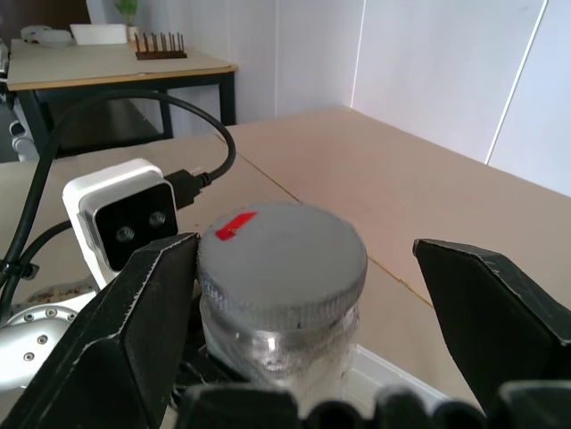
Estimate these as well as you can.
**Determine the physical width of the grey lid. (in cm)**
4.3 centimetres

